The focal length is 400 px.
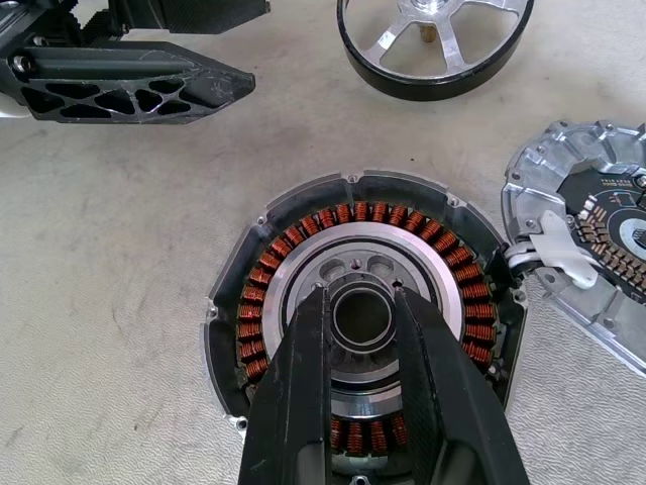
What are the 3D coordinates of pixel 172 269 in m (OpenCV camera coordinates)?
(-0.061, 0.012, 0.164)

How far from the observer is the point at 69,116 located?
14.3cm

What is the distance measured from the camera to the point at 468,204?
12.2 centimetres

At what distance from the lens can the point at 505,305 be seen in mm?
113

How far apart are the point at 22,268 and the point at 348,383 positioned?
166mm

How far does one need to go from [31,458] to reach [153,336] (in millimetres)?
57

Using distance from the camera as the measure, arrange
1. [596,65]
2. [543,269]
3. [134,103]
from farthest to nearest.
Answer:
[596,65], [134,103], [543,269]

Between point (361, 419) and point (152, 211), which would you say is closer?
point (361, 419)

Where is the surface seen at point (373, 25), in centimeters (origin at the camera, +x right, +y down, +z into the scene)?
(2.9, -11.4, 21.1)

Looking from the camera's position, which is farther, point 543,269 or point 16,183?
point 16,183

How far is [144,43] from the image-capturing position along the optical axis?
13.0 cm

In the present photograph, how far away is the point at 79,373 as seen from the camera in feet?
0.493

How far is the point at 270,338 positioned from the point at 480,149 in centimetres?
11.4

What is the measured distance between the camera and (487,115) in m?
0.170

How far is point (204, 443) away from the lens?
13.0 cm

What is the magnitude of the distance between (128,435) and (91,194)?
0.116 metres

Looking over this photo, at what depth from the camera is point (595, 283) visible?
0.108 m

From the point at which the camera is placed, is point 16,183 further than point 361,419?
Yes

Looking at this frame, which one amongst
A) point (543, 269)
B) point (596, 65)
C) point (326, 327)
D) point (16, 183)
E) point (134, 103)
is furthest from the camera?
point (16, 183)

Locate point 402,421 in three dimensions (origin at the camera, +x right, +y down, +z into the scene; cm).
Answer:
(2.0, 4.4, 9.5)

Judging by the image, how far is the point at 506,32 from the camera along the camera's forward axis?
7.38 inches

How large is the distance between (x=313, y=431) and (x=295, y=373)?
0.039 ft
